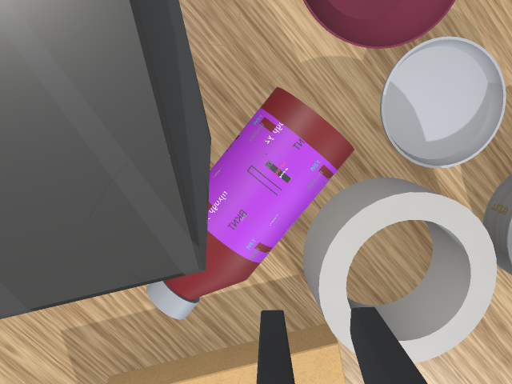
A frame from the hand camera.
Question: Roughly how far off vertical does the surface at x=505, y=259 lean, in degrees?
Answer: 0

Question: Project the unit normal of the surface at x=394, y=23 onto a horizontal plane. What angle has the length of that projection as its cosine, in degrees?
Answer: 45

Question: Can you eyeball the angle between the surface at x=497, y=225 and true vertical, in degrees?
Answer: 0

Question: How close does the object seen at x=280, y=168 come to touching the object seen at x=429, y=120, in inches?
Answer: 1.2

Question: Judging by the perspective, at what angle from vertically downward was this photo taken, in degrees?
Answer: 13

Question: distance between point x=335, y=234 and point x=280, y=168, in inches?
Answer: 2.1

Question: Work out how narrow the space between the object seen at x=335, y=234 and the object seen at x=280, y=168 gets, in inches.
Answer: 0.7

